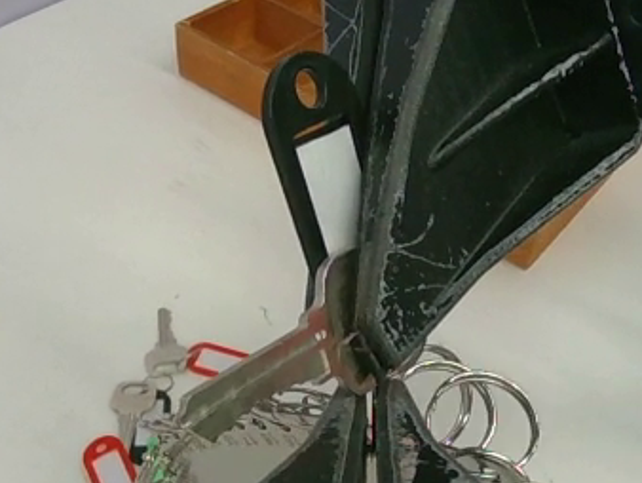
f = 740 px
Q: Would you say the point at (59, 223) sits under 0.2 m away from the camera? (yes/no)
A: no
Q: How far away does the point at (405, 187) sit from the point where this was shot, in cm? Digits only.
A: 12.9
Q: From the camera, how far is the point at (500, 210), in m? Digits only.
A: 0.146
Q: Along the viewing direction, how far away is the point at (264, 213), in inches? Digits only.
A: 21.5
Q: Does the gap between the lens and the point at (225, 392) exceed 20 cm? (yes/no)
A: no
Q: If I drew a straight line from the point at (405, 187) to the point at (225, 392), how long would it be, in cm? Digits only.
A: 4.6
